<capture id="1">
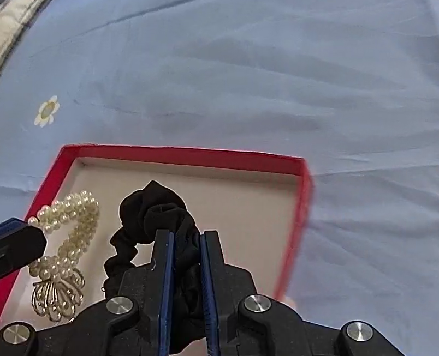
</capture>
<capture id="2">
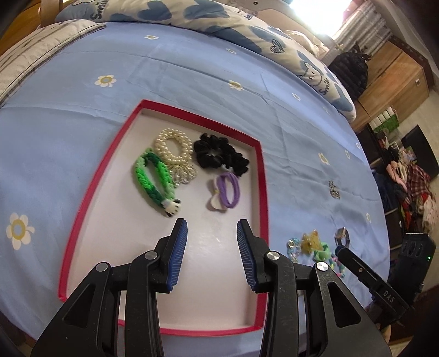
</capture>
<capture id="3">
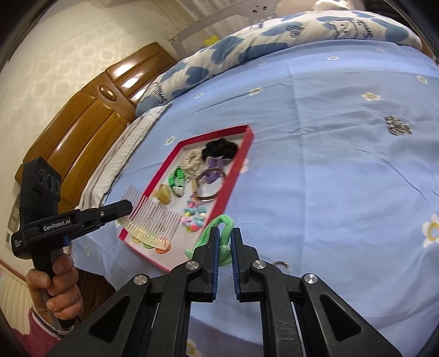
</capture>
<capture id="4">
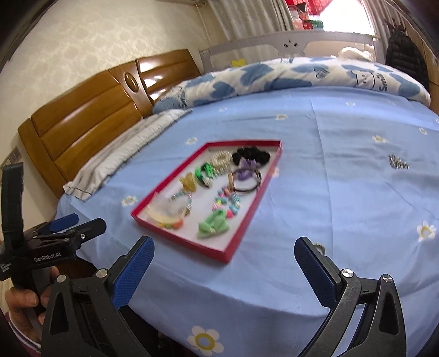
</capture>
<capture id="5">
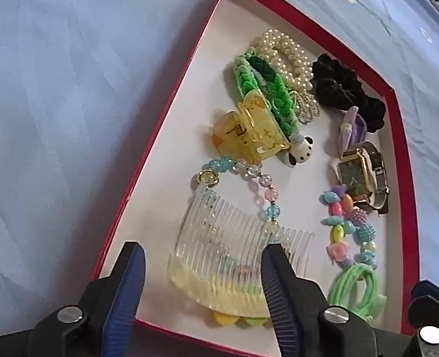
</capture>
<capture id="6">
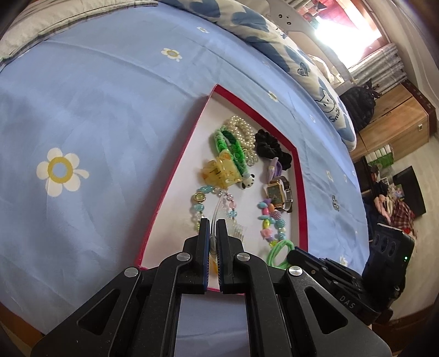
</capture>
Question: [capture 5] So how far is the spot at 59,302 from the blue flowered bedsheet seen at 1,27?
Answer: Approximately 0.160 m.

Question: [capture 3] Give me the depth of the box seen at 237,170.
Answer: Approximately 0.274 m.

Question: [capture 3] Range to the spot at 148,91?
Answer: Approximately 0.948 m.

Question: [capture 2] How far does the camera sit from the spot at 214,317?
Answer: Approximately 0.148 m.

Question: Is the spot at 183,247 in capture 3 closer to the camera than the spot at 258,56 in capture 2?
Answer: Yes.

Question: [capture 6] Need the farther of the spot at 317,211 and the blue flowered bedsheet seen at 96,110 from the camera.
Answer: The spot at 317,211.

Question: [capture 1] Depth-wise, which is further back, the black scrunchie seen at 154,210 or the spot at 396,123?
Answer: The spot at 396,123.

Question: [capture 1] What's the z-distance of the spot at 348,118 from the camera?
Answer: Approximately 0.199 m.

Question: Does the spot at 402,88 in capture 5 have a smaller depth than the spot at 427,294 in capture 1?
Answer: No.

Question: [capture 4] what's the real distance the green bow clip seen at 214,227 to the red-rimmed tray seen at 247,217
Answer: Approximately 0.048 m.

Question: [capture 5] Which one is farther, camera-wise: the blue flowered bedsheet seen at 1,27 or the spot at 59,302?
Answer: The blue flowered bedsheet seen at 1,27.

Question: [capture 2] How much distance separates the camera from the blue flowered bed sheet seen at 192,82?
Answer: Approximately 0.338 m.

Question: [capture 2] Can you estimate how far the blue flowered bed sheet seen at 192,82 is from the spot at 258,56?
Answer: Approximately 0.531 m.

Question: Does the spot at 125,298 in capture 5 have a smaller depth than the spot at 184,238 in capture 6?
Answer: Yes.

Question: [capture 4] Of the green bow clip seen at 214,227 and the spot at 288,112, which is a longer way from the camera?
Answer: The spot at 288,112.

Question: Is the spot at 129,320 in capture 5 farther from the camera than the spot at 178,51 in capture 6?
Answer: No.

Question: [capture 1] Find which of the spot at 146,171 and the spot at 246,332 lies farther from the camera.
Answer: The spot at 146,171.

